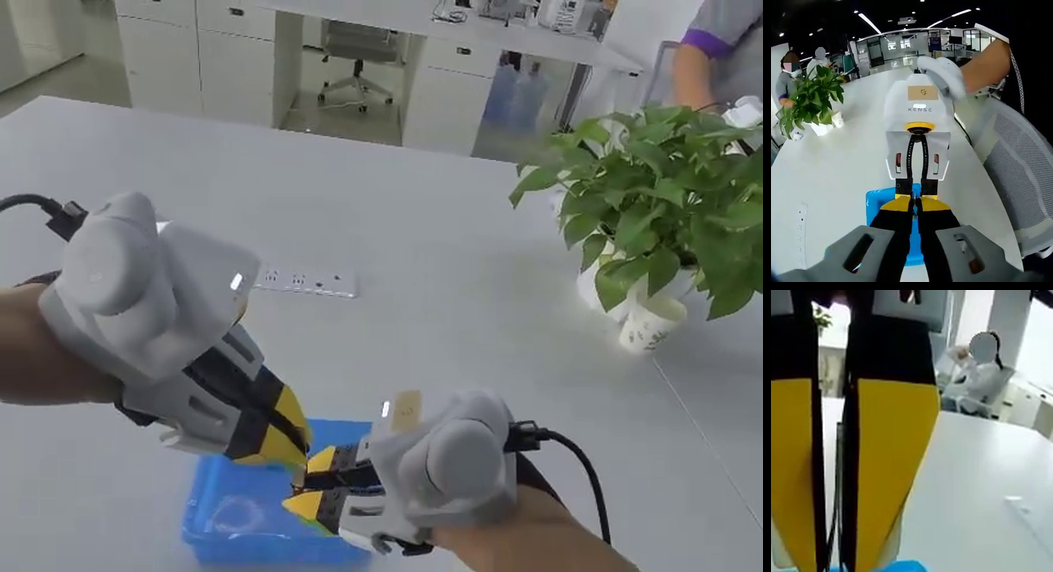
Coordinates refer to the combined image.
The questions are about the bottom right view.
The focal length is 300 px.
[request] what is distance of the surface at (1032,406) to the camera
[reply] 120 inches.
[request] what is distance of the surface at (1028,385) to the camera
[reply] 135 inches.
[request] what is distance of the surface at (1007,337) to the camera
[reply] 165 inches.
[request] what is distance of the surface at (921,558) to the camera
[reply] 12 inches.
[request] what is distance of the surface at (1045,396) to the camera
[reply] 119 inches.
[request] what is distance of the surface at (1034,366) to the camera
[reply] 179 inches.
